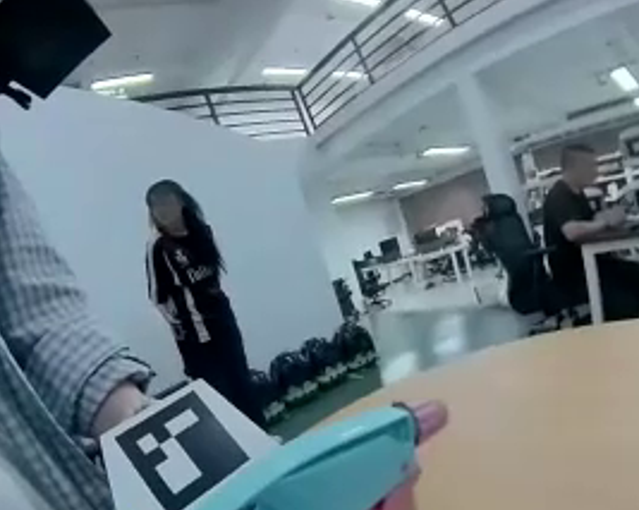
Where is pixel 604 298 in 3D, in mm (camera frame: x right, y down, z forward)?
(1505, 117, 1717)

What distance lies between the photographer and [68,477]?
18.2 centimetres

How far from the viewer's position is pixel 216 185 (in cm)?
267.4

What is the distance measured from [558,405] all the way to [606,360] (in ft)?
0.493

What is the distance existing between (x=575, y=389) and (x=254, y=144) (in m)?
3.092

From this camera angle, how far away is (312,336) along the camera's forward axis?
3.011m

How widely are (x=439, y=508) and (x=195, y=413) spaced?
223 mm

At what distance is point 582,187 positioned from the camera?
1.949 metres

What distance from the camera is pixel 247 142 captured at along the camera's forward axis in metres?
3.097

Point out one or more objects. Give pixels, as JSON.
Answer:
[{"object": "nozzle", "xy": [314, 465]}]

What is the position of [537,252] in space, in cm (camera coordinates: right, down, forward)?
(127.9, -7.9, 208.1)

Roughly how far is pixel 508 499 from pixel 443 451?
10.2cm

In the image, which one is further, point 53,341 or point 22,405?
point 53,341

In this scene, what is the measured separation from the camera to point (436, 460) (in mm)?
314

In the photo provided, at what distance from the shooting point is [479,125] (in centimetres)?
365.7

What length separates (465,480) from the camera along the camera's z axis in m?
0.272
